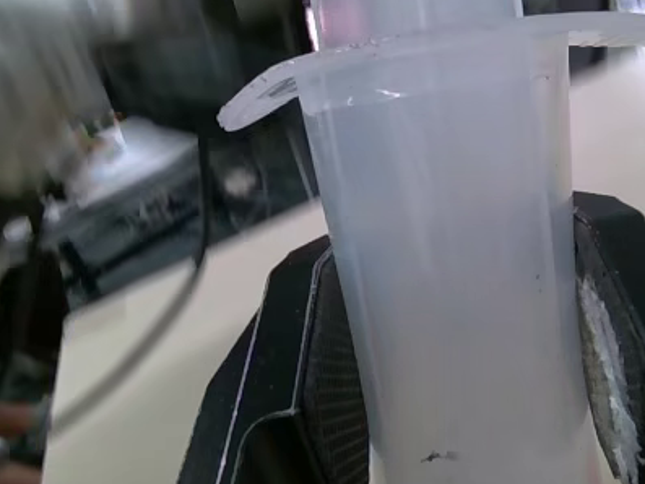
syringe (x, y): (442,299)
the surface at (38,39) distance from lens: 0.231 meters
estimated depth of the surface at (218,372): 0.070 meters
